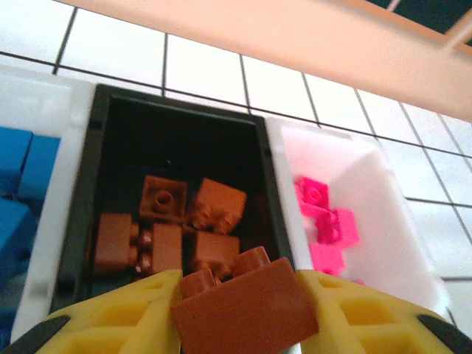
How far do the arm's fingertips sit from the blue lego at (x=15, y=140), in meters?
0.183m.

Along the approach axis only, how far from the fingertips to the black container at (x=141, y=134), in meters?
0.134m.

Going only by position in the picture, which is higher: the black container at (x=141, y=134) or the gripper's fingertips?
The black container at (x=141, y=134).

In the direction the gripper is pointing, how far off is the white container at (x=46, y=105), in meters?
0.111m.

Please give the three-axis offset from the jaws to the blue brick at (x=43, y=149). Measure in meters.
0.130m left, 0.004m up and 0.112m forward.

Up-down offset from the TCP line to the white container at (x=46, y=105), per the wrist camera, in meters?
0.034m up.

